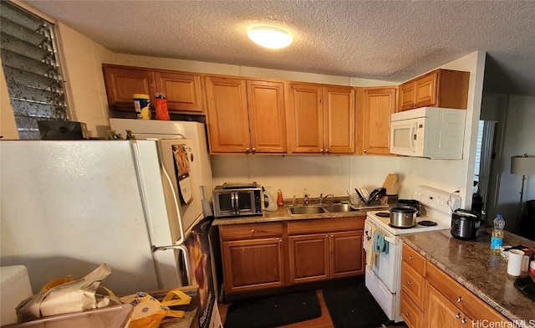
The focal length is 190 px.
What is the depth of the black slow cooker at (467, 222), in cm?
147.4
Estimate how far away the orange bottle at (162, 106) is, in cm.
168.4
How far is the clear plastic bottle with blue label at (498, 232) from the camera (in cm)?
133.2
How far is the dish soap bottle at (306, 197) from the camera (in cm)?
247.5
